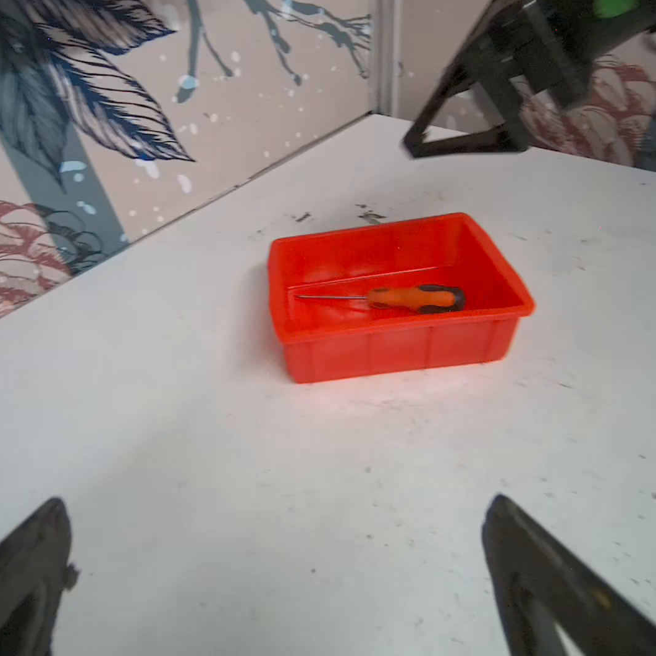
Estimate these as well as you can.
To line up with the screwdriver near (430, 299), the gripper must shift right.
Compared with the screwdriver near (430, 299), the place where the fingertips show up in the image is lower.
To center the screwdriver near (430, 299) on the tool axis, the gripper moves 136 mm right and 89 mm down.
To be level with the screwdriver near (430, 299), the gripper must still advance 250 mm.
